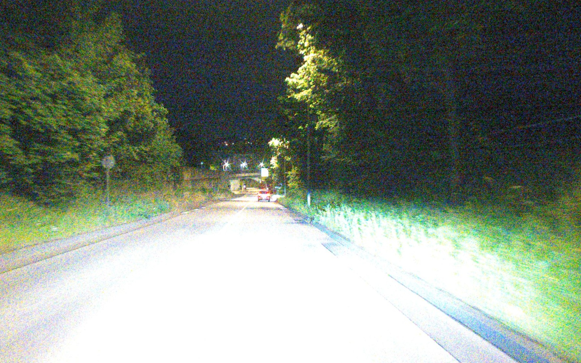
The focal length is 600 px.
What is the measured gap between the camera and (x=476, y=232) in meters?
11.9

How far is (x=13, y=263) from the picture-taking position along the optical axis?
11.9m

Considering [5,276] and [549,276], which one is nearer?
[549,276]

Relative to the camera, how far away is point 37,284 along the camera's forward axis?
31.0ft

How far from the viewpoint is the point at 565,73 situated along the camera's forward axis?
19919mm

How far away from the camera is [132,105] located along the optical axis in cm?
2314

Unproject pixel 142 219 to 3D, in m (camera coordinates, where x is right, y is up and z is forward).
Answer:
(-6.64, -1.63, 26.63)

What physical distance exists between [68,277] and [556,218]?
8.34 meters

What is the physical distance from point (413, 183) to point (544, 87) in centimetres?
748

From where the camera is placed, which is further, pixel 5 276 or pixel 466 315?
pixel 5 276

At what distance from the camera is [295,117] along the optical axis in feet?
168

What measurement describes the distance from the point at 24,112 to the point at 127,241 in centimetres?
443

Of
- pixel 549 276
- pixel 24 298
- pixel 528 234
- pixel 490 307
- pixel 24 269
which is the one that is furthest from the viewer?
pixel 24 269

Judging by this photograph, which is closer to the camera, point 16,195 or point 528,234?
point 528,234

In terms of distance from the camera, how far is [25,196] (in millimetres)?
20064

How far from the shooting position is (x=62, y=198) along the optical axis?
21239 millimetres

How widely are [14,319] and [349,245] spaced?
1044 cm

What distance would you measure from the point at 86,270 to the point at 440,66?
27.7 ft

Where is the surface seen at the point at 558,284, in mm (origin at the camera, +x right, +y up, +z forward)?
(3108, -1139, 7028)

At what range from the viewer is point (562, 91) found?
79.5 ft

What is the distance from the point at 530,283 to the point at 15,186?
15.8 m

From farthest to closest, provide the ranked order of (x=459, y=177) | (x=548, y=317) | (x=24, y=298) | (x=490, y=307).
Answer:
(x=459, y=177), (x=24, y=298), (x=490, y=307), (x=548, y=317)

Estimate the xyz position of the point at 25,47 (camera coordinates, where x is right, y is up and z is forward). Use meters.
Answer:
(-8.40, 4.04, 18.78)
